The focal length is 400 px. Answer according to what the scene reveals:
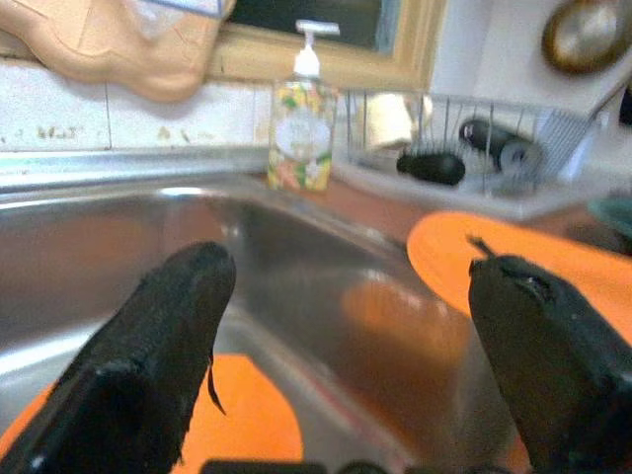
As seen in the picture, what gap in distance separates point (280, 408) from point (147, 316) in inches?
10.97

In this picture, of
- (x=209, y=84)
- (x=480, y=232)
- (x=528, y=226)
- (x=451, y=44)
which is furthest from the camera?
(x=451, y=44)

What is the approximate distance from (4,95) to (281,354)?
14.59 inches

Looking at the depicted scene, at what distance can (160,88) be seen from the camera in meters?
0.449

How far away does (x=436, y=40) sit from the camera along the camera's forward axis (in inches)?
29.63

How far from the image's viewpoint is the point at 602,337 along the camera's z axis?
6.4 centimetres

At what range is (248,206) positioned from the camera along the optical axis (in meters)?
0.422

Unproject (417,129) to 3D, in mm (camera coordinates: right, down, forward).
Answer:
(139, -151, 562)

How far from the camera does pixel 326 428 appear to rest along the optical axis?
342 millimetres

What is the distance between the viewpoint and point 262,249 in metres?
0.422

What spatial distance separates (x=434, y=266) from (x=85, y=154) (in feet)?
1.268

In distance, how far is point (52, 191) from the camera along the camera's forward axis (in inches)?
14.77

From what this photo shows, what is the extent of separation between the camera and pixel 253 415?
1.016 ft

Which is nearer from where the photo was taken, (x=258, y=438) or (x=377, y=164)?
(x=258, y=438)

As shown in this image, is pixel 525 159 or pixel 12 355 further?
pixel 525 159

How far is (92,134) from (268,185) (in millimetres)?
200

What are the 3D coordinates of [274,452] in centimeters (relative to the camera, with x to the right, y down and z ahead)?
(-3.1, 15.0, 27.6)

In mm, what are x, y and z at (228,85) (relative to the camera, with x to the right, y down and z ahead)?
(-117, -198, 519)

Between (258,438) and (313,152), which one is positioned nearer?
(258,438)

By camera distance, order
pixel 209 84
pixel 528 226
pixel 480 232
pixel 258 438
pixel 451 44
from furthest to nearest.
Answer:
pixel 451 44 → pixel 209 84 → pixel 528 226 → pixel 480 232 → pixel 258 438

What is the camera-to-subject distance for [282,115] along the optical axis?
0.450 metres

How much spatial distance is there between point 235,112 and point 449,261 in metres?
0.379

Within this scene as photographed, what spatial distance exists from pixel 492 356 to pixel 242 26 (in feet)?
1.945
